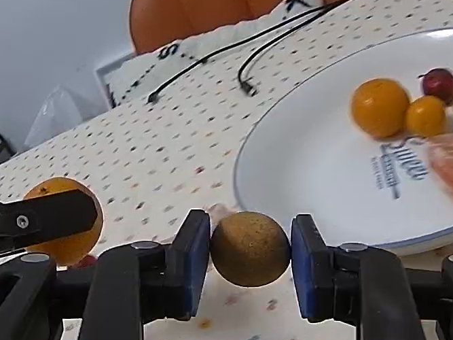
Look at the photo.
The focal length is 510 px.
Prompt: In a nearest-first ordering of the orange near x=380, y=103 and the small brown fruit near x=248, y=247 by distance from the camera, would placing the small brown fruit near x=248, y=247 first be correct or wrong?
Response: correct

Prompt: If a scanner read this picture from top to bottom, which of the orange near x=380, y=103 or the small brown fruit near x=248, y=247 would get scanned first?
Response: the orange

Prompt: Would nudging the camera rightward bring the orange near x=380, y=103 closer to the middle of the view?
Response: yes

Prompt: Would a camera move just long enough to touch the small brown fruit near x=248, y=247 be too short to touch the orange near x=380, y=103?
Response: yes

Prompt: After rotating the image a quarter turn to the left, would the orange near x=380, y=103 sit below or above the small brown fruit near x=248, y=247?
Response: above

